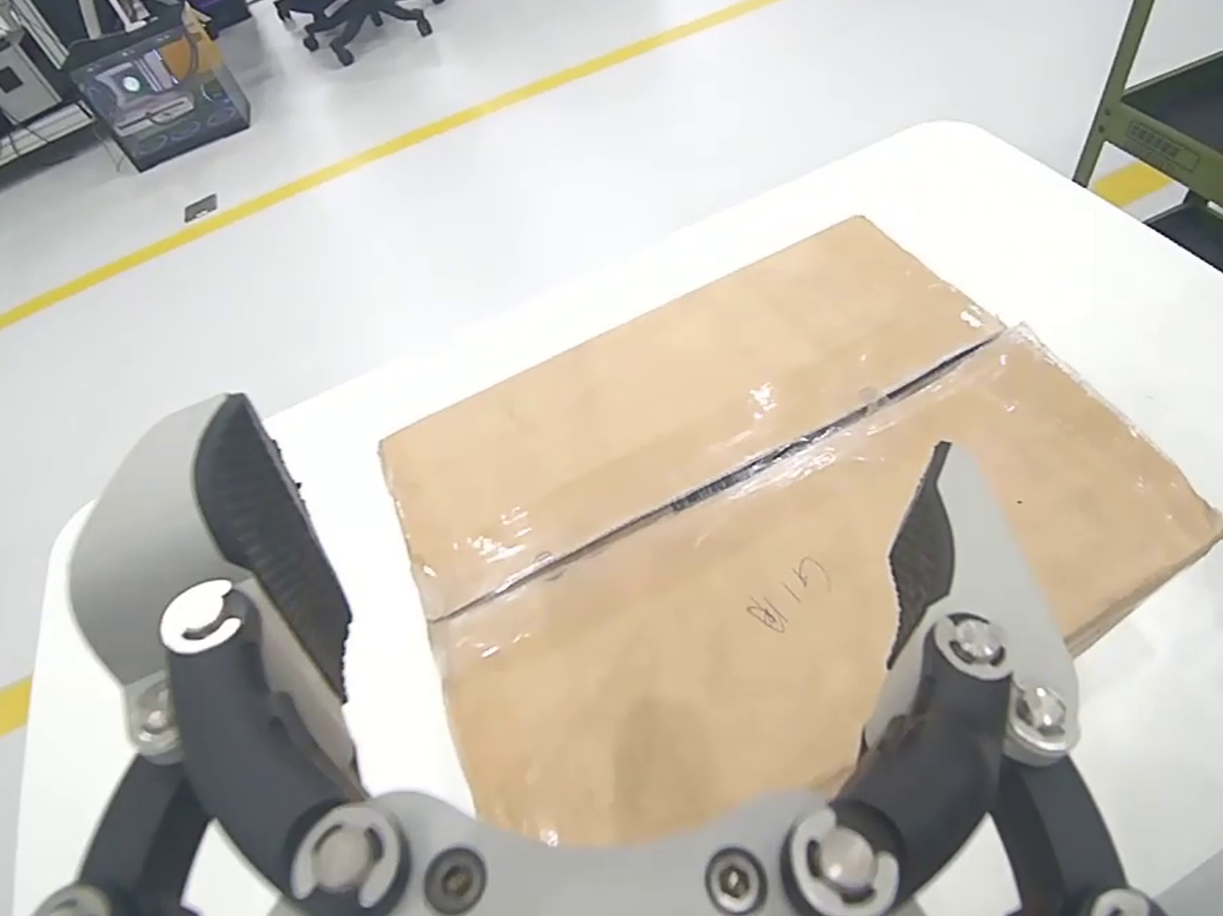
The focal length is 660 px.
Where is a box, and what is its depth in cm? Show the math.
Location: (650, 533)
Edge pixels: (445, 688), (1086, 388)
Size in pixels = sqrt((1086 - 445)^2 + (688 - 388)^2) = 708 px
Real size: about 30.5 cm
Distance = focal length * real size / size in pixels = 660 * 30.5 / 708 = 28.4 cm
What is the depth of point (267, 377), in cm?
160.4
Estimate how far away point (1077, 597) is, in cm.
23.4
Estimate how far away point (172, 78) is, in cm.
233.2
